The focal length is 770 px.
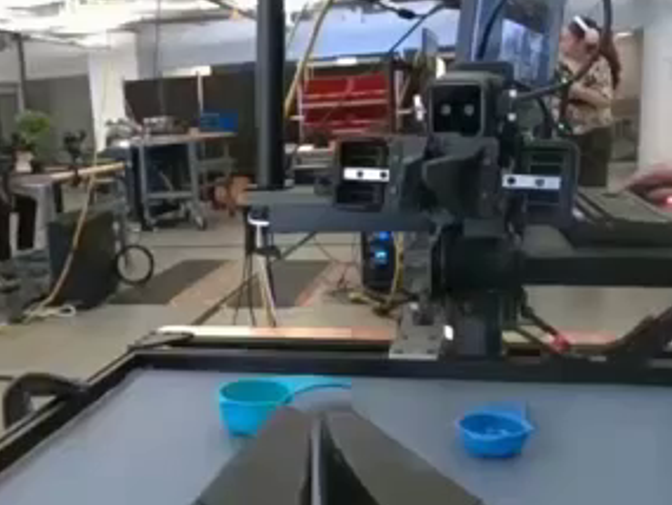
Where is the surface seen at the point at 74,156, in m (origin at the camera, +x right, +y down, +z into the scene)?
(-1.863, -0.678, 5.292)

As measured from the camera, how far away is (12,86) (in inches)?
224.00

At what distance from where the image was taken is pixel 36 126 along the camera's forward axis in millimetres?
5305

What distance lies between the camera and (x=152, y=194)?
587.8 centimetres

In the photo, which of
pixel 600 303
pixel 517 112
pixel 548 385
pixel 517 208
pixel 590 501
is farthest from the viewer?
pixel 600 303

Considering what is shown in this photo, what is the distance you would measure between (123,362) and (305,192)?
20.29 inches

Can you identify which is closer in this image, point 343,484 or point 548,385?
point 343,484

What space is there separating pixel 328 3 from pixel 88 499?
100.1 cm

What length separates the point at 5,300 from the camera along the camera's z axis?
5078mm

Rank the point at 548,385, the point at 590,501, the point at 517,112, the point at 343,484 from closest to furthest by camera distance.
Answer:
1. the point at 343,484
2. the point at 590,501
3. the point at 517,112
4. the point at 548,385

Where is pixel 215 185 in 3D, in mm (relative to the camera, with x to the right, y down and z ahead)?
(-990, -538, 6168)

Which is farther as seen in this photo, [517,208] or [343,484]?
[517,208]

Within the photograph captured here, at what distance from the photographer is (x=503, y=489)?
1.804ft

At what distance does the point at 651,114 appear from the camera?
5.23 meters

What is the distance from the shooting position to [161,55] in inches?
229.23

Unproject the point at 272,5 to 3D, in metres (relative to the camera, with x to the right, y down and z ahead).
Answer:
(-0.103, -0.380, 1.208)

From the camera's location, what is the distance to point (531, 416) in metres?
0.69

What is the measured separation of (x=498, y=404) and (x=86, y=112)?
5.70m

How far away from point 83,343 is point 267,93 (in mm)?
3345

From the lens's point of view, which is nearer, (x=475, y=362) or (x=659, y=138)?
(x=475, y=362)

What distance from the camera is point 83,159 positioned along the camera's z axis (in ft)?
17.95

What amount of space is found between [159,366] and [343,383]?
22.0cm

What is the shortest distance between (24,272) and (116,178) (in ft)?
3.12
